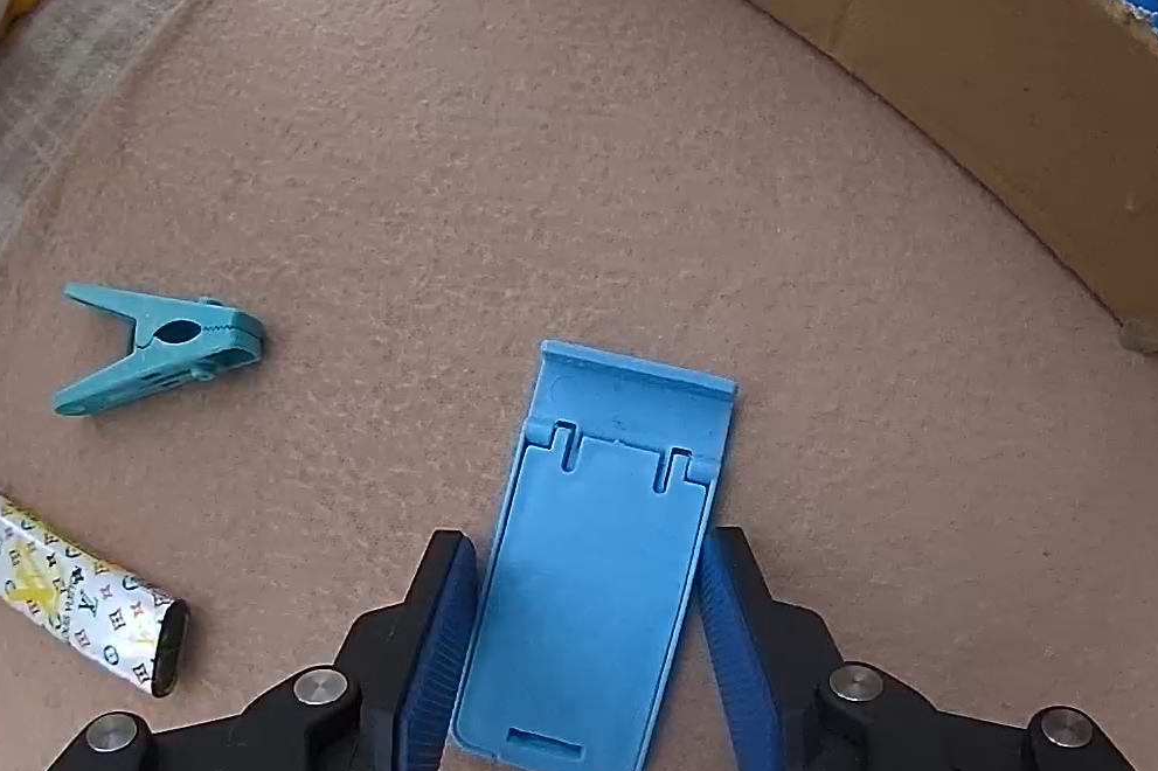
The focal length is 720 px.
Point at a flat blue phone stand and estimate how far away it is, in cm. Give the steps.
Pixel: (604, 558)
Edges: (492, 542), (694, 592)
Size in pixels = √((694 - 492)² + (592 - 542)²) = 208 px
Real size ≈ 3.4 cm
Depth = focal length · real size / size in pixels = 720 · 3.4 / 208 = 11.8 cm
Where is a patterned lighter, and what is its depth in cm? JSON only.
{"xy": [67, 588], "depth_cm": 11.2}
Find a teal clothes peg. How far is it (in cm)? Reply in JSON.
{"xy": [160, 348], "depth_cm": 12.0}
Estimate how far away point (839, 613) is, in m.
0.114
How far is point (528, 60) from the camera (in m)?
0.140
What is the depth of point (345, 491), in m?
0.124
